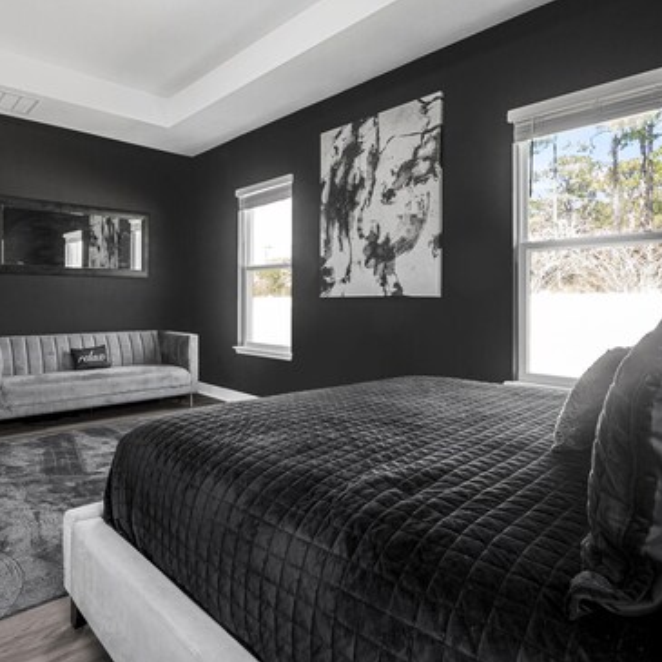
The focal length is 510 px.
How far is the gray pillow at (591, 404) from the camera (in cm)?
126.0
